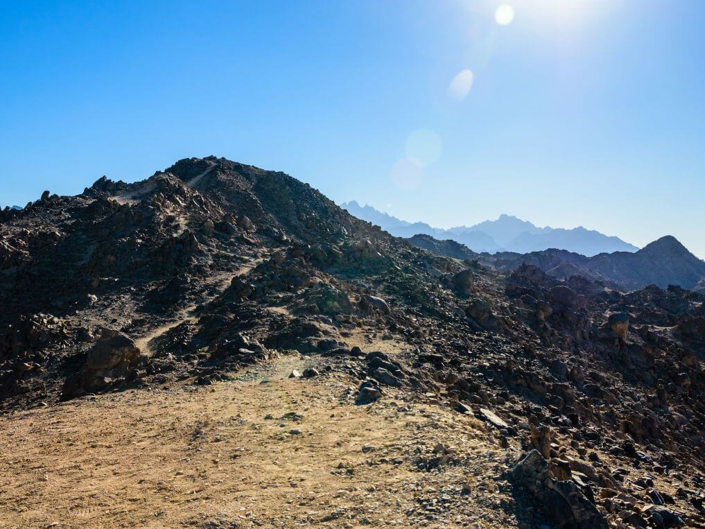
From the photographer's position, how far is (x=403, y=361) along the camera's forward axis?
66.1 feet

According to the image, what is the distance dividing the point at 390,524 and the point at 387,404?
573 centimetres

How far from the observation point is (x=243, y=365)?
1803cm

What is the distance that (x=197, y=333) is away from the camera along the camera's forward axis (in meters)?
23.5

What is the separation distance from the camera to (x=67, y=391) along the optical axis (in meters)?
18.3

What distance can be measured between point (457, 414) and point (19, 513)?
10.6 meters

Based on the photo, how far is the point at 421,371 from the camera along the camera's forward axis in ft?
61.9

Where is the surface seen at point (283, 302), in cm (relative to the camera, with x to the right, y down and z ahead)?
(-406, 224, 2623)

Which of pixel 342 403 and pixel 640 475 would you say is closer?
pixel 342 403

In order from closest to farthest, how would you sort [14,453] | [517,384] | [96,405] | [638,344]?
[14,453] → [96,405] → [517,384] → [638,344]

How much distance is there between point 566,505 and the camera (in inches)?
309

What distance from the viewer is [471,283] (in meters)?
40.5

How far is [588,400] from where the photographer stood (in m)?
23.8

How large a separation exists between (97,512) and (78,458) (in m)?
3.19

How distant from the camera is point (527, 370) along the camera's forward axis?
24.7 metres

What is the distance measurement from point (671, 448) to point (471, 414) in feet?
51.0

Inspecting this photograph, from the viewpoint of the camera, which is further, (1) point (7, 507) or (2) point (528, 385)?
(2) point (528, 385)

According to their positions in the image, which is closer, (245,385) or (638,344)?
(245,385)

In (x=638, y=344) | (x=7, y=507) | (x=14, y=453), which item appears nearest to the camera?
(x=7, y=507)

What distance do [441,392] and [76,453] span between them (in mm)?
11871

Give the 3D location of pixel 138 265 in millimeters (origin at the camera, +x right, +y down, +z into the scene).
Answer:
(-16260, 52, 34243)

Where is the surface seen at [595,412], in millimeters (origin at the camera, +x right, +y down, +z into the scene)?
(12553, 7672, 22621)

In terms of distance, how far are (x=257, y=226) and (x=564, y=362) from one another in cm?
3431
